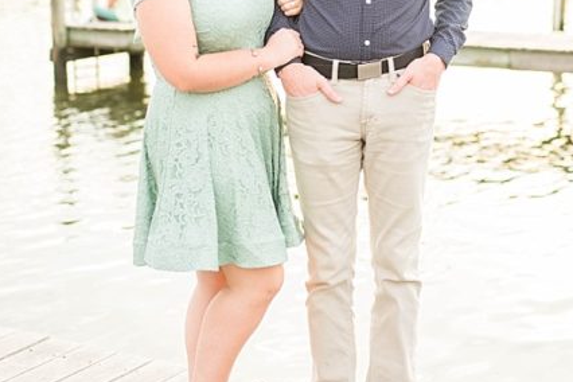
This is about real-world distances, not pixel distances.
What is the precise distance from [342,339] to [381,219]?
37 centimetres

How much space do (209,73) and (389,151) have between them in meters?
0.56

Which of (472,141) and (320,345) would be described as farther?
(472,141)

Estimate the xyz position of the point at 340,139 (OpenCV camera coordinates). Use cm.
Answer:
(15, -14, 357)

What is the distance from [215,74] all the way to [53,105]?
38.1 feet

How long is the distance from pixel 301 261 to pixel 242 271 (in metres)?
4.68

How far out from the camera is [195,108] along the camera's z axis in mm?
3501

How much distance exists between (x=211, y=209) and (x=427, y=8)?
84 centimetres

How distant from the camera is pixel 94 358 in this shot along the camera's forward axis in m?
4.81

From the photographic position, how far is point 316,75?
11.5ft

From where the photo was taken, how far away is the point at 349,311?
12.3ft

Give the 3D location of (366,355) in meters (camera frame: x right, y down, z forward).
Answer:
(0.41, 0.83, 6.57)

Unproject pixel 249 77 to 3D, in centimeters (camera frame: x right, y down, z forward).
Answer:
(-10, -31, 346)

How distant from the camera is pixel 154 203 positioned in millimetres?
3689

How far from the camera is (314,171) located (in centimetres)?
361

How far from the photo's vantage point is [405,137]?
11.7 feet

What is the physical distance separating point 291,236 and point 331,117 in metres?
0.38

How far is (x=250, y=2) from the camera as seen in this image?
3.50 meters

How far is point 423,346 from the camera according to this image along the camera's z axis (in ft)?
21.7
